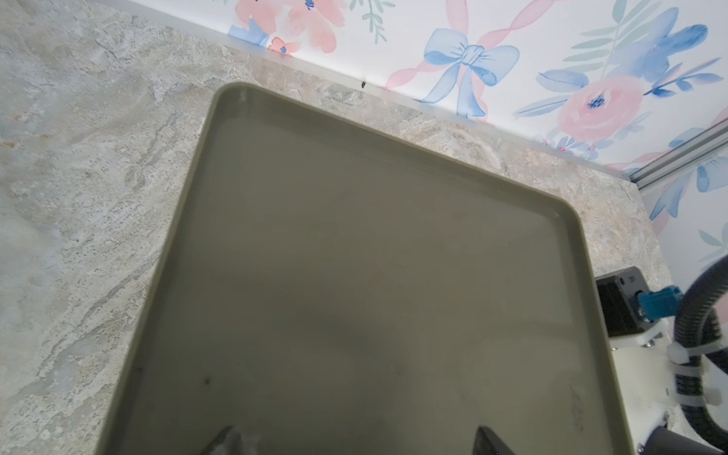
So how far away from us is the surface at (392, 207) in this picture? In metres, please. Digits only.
0.152
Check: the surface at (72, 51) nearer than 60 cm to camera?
Yep.
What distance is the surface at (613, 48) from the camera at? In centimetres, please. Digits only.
49.5
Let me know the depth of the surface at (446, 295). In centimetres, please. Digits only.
14.4
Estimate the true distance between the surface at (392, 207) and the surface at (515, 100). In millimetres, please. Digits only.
510
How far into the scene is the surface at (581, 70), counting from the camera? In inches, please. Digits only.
20.6
